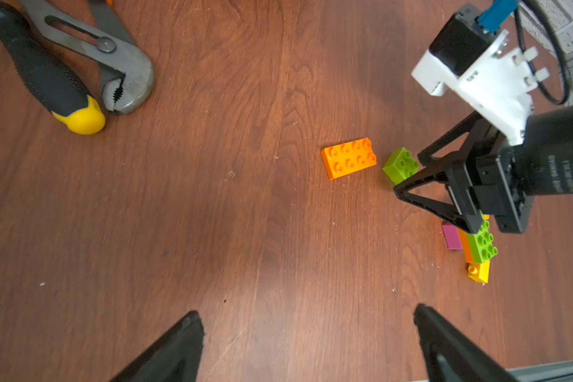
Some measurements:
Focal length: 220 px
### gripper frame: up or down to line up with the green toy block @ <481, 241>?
down

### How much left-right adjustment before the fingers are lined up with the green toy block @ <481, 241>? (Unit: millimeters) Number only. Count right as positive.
+221

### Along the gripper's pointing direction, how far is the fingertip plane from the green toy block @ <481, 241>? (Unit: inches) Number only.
6.6

